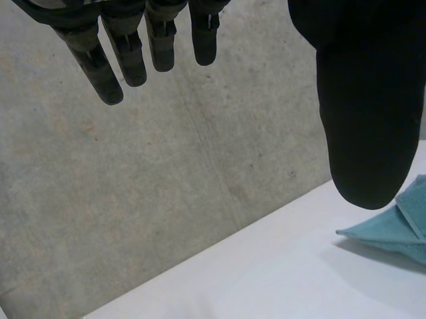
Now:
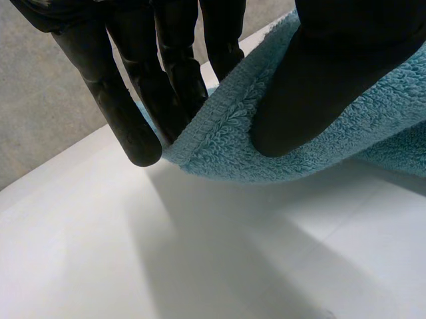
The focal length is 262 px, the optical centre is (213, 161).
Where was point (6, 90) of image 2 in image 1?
[75, 253]
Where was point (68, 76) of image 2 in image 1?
[123, 242]
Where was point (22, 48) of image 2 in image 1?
[95, 222]
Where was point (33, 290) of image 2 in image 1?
out of view
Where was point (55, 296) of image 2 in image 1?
out of view
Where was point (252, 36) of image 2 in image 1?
[282, 210]
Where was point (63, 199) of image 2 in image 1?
out of view
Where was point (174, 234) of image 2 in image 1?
out of view
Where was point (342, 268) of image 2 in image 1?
out of view
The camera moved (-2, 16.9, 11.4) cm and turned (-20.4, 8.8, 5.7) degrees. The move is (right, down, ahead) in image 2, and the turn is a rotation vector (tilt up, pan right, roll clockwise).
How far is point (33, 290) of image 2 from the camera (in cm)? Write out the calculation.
In image 1: out of view, so can't triangulate
Depth by eye: about 22.3 cm
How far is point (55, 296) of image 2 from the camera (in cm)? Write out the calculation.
In image 1: out of view, so can't triangulate
Depth by eye: about 20.6 cm
